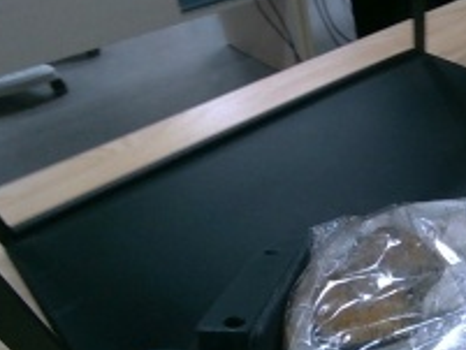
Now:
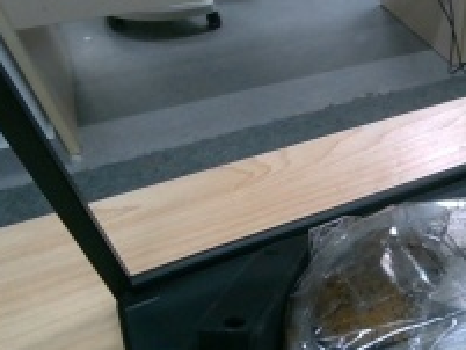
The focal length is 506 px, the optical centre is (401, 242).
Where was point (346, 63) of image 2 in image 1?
[204, 103]
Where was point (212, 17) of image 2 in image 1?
[56, 84]
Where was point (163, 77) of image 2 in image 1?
[16, 150]
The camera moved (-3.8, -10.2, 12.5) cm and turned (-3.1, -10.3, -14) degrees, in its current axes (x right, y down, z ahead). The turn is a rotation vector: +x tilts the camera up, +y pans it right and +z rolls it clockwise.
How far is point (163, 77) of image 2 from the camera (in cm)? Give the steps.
In image 1: (16, 150)
Lens distortion: too large to triangulate
Depth ≈ 169.8 cm
